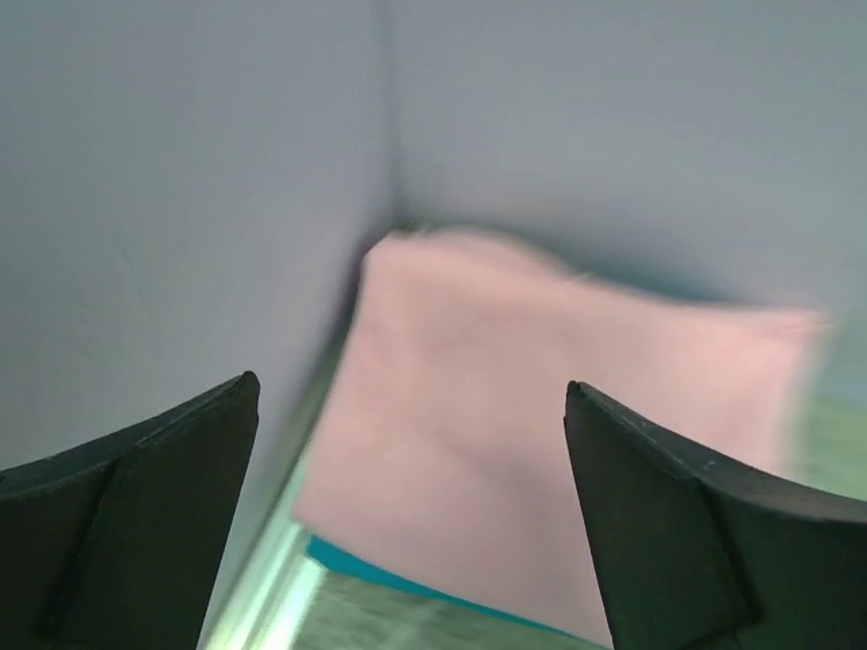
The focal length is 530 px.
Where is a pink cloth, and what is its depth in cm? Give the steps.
Location: (440, 481)
Edge pixels: (507, 610), (595, 280)
Size in pixels = √((595 - 507)² + (610 - 280)²) = 342 px
True size ≈ 19.8 cm
Depth = focal length × true size / size in pixels = 530 × 19.8 / 342 = 30.7 cm
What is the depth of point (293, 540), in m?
0.316
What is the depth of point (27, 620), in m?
0.069
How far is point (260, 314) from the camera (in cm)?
24.6
